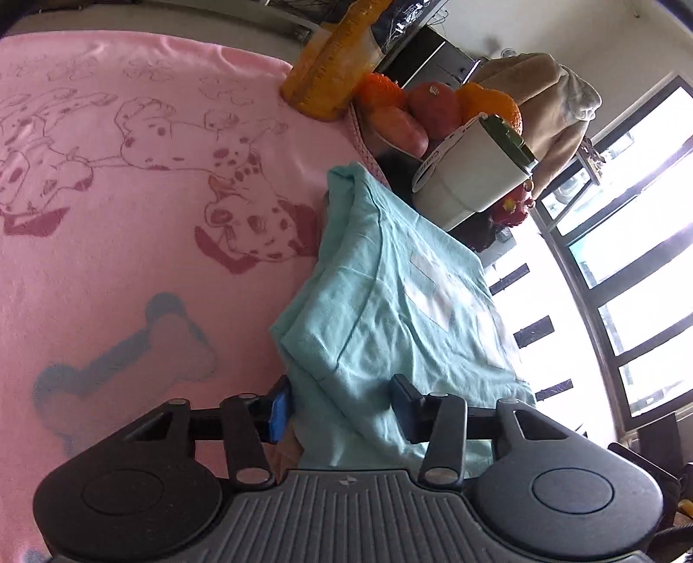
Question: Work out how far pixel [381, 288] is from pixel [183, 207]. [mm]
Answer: 145

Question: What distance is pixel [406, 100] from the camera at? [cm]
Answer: 36.4

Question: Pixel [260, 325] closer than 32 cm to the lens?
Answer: yes

